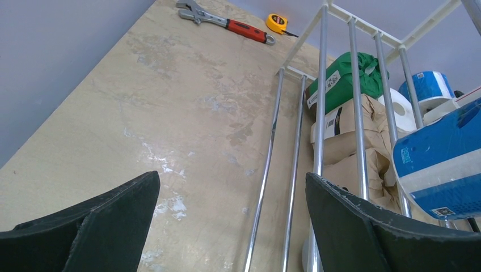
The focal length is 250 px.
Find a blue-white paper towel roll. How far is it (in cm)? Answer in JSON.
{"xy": [436, 154], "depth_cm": 24.9}
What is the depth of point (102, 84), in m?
0.42
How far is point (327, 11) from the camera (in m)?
0.44
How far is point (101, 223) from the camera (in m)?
0.09
